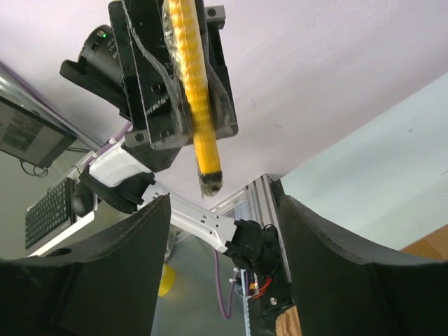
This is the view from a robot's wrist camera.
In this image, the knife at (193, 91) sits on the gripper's left.
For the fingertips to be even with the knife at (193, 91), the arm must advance 1.8 cm.
